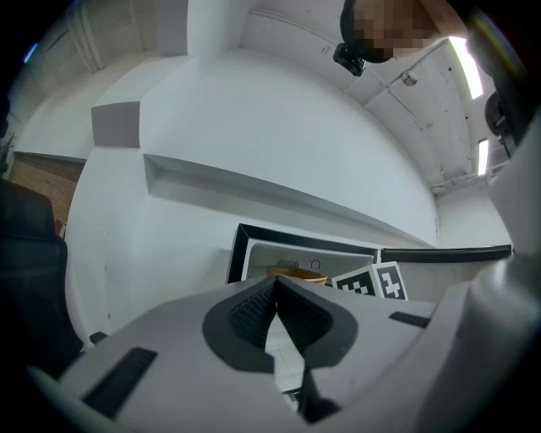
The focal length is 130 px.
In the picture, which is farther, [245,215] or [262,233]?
[245,215]

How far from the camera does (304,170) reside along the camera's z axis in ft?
2.071

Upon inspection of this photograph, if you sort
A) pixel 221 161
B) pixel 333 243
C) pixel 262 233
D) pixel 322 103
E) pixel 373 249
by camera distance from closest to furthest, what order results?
pixel 262 233
pixel 333 243
pixel 373 249
pixel 221 161
pixel 322 103

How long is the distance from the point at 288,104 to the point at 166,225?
103.1 cm

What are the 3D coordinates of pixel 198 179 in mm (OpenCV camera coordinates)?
(-387, -186, 603)

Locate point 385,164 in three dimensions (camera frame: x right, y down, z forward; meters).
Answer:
(1.188, -0.529, 1.018)

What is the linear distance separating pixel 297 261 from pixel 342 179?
58.5cm

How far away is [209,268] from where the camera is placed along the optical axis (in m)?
0.558

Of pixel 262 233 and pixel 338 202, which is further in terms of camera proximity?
pixel 338 202

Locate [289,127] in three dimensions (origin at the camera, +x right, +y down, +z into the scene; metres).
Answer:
(0.102, -0.514, 0.656)

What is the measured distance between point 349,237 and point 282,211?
57.1 cm

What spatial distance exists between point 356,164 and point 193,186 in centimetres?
107.1

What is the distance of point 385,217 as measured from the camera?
0.843 m

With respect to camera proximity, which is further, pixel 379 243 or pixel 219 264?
pixel 379 243

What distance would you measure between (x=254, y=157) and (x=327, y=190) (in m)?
0.417

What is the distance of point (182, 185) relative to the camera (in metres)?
0.573

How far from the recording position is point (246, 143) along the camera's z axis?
553 mm

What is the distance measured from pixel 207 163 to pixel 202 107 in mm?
369

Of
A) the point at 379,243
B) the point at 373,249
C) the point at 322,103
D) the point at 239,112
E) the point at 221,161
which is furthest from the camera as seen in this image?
the point at 379,243

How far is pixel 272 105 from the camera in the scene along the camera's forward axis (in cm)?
65.3

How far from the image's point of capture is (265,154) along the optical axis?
0.574 m

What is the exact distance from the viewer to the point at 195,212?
0.579 metres

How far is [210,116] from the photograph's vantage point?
20.31 inches
